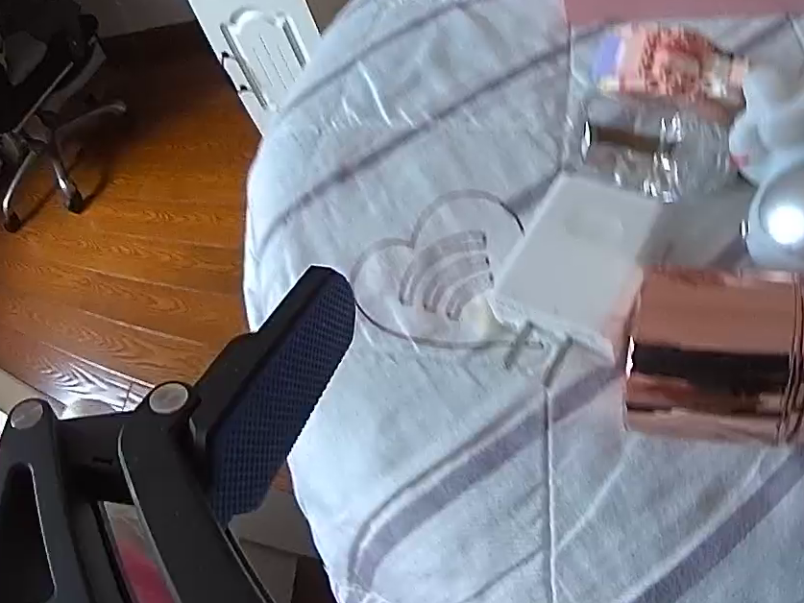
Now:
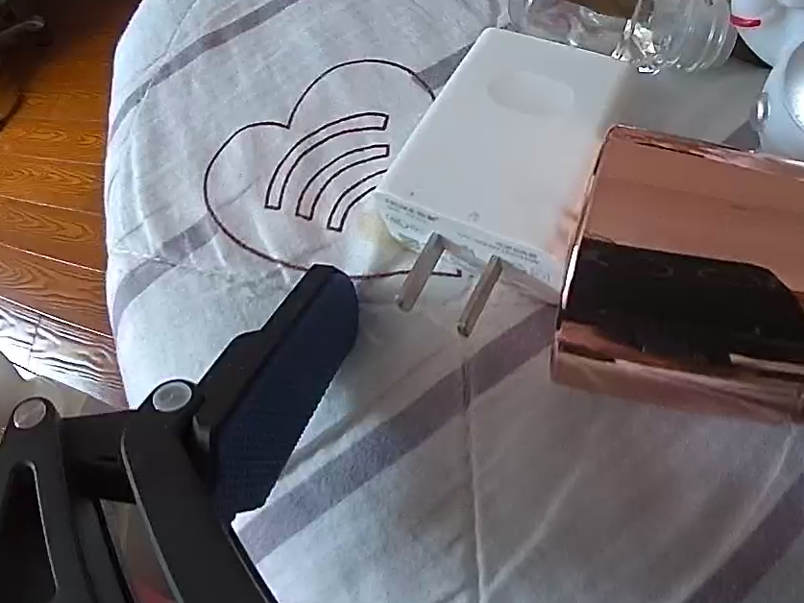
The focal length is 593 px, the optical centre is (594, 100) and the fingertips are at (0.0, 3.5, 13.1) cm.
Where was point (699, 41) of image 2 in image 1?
[710, 168]
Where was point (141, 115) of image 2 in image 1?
[291, 234]
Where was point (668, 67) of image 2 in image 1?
[688, 188]
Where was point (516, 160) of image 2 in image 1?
[579, 272]
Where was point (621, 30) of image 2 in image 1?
[652, 163]
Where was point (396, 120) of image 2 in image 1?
[492, 239]
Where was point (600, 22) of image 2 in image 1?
[636, 159]
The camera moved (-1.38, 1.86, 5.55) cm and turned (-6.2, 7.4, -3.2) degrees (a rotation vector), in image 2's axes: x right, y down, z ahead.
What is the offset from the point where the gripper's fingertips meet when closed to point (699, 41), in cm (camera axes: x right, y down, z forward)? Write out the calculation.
In image 1: (710, 168)
Lens distortion: small
Corrected for the turn = (710, 168) rotated by (6.2, -7.4, 3.2) degrees = (629, 107)
Parallax in x = 629 - 699 = -70 px
Pixels from centre = 629 - 594 = 35 px
Depth = (focal length * move right - pixels from centre * move ahead) / parallax = (593 * (-1.38) - 35 * 5.55) / (-70) = (-818.34 - 194.25) / (-70) = -1012.59 / (-70) = 14.5 cm
Right of the camera = (x - centre x) * depth / focal length = (699 - 594) * 14.5 / 593 = 2.6 cm
Down from the camera = (y - centre y) * depth / focal length = (41 - 100) * 14.5 / 593 = -1.4 cm
Offset = (right, down, depth) - fingertips = (2.6, -1.4, 14.5) - (0.0, 3.5, 13.1) = (2.6, -4.9, 1.4) cm
Would the fingertips close on that exact spot? no
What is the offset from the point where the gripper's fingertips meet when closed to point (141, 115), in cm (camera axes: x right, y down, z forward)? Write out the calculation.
In image 1: (291, 234)
Lens distortion: too large to triangulate
Depth by eye ~ 13.6 cm
Right of the camera ~ -13.2 cm
Down from the camera ~ 0.4 cm
Offset = (right, down, depth) - fingertips = (-13.2, 0.4, 13.6) - (0.0, 3.5, 13.1) = (-13.2, -3.1, 0.5) cm
Would the fingertips close on that exact spot? no
